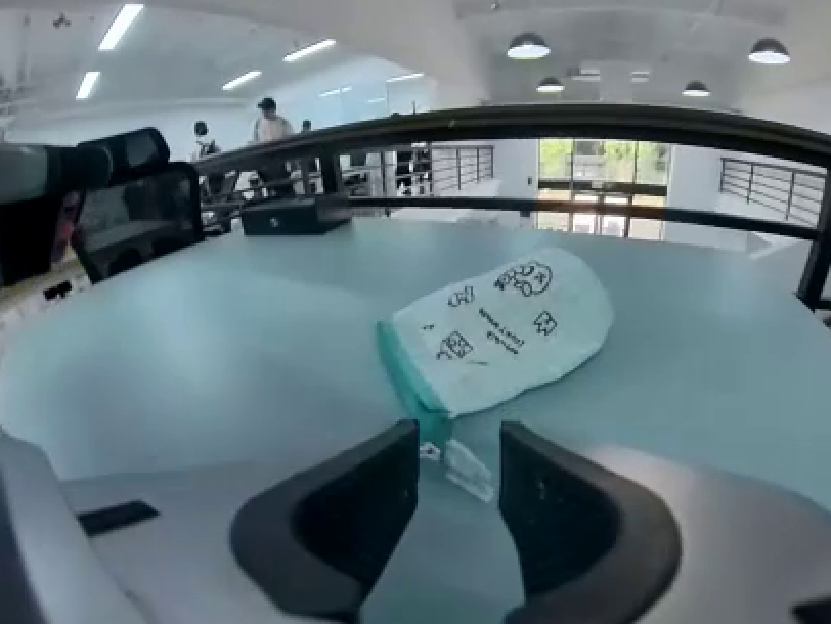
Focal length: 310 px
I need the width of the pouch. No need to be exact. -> 11 cm
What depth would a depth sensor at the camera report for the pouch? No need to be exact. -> 25 cm
